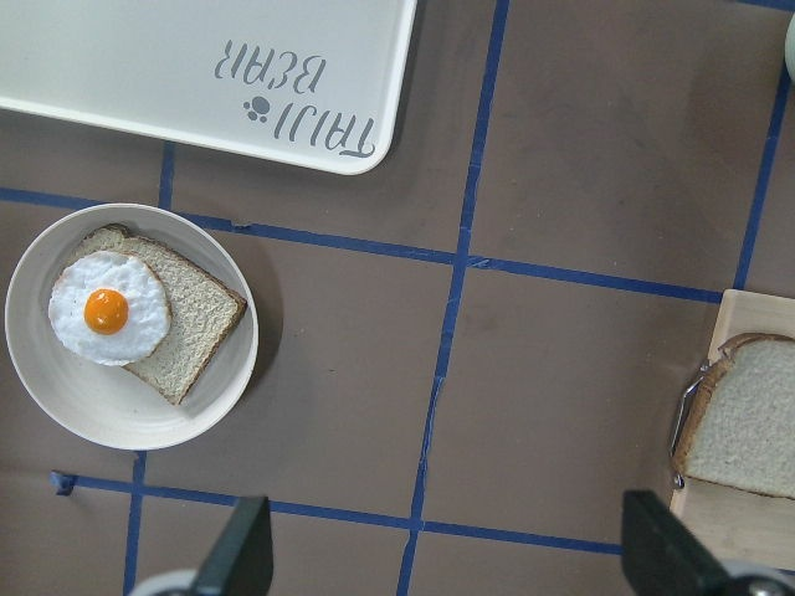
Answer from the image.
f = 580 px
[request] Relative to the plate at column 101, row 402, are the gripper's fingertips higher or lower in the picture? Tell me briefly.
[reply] In the picture, the gripper's fingertips appear lower than the plate at column 101, row 402.
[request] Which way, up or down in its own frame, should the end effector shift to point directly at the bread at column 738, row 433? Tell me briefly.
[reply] It's down in the gripper's frame.
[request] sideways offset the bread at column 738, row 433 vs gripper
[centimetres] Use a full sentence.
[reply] Taken left-right from the claw, the bread at column 738, row 433 is located 27.1 cm right.
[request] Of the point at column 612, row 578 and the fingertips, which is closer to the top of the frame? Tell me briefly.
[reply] The fingertips are nearer the top of the frame than the point at column 612, row 578.
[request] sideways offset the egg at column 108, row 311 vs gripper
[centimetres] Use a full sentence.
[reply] Taken left-right from the claw, the egg at column 108, row 311 is located 23.7 cm left.
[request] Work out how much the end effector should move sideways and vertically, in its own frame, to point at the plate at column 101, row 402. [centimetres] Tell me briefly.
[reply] The gripper should go 26.4 cm left and 6.6 cm down.
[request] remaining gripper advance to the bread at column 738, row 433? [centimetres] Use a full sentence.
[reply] The approach-axis offset between the TCP and the bread at column 738, row 433 is 31.6 cm.
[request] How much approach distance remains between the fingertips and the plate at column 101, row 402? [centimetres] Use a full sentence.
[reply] Depth-wise, along the approach, the plate at column 101, row 402 lies in front of the fingers by 31.8 cm.
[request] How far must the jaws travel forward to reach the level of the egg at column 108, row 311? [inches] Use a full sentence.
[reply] Measured along the approach axis, the fingertips are short of the egg at column 108, row 311 by 11.3 in.
